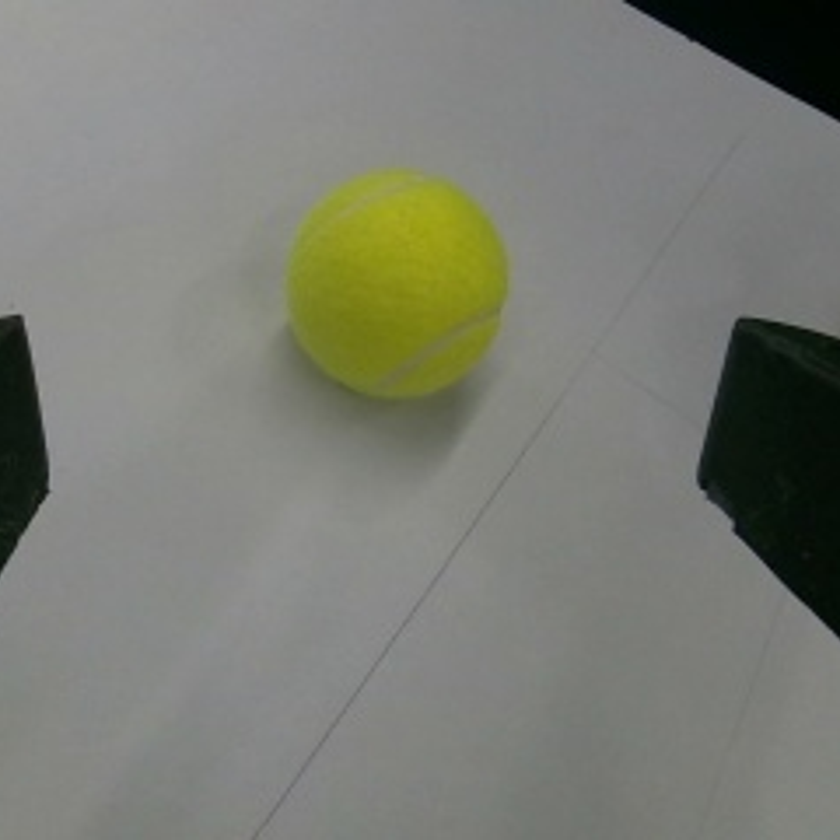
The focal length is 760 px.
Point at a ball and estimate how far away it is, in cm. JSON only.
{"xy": [397, 278], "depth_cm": 19.9}
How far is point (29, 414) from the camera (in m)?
0.093
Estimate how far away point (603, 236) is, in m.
0.315
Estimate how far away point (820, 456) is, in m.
0.077
